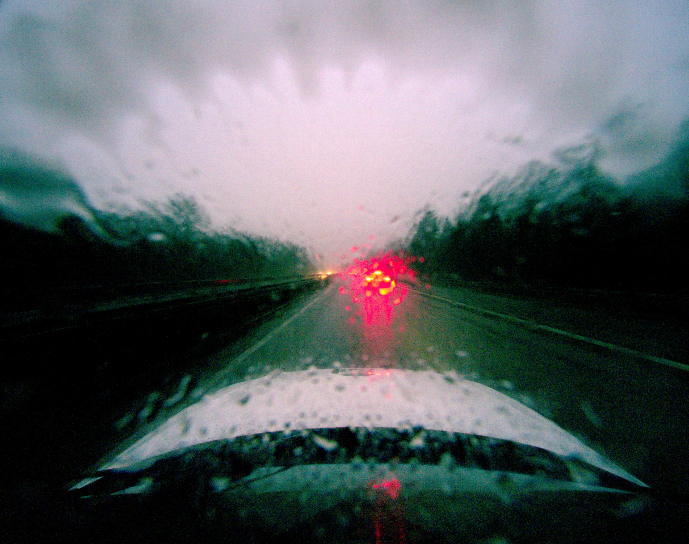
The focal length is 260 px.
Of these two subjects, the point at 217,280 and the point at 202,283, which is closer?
the point at 202,283

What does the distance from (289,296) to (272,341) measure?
29.2 ft

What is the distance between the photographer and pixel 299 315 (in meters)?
9.53

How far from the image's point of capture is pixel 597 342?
553 cm

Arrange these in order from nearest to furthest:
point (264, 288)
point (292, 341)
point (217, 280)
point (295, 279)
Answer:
point (292, 341)
point (217, 280)
point (264, 288)
point (295, 279)

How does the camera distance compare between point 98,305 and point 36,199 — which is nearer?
point 98,305

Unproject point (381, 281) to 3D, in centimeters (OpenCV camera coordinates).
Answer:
(226, 76, 1809)

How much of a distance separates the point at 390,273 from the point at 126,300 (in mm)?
14909

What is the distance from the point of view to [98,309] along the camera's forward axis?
4.15m

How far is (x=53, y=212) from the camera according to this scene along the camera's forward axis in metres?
24.1

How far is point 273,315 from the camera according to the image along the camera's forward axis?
9.69 m

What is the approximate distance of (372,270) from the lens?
18.2 metres

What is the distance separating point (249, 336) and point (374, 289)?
12.3 m

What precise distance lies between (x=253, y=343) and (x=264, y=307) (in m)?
4.23

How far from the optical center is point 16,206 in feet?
74.0

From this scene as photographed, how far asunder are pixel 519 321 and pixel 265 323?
787 centimetres

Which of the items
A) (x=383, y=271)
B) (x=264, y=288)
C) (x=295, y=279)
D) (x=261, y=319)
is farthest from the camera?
(x=295, y=279)

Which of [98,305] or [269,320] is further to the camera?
[269,320]

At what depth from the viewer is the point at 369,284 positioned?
18.1 m

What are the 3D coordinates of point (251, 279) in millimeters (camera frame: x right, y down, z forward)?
(-4036, 359, 10667)

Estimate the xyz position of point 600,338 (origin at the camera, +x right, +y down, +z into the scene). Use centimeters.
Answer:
(553, 148, 567)

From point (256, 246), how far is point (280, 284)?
185 inches

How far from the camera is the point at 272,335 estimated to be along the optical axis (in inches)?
259
